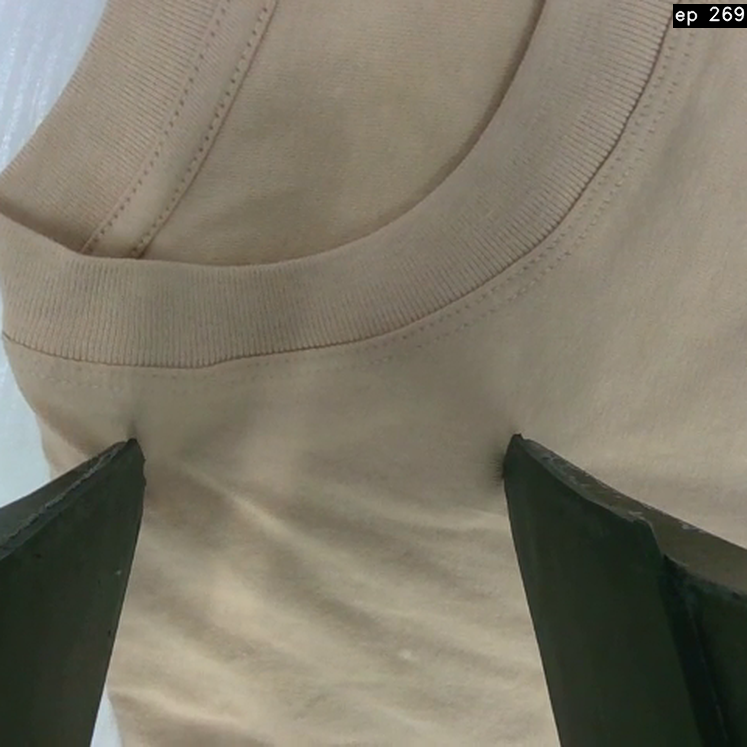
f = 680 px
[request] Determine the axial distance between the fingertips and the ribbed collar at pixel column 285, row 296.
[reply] Around 0.9 inches
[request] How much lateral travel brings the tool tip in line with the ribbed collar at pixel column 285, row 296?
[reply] 0.3 inches to the left
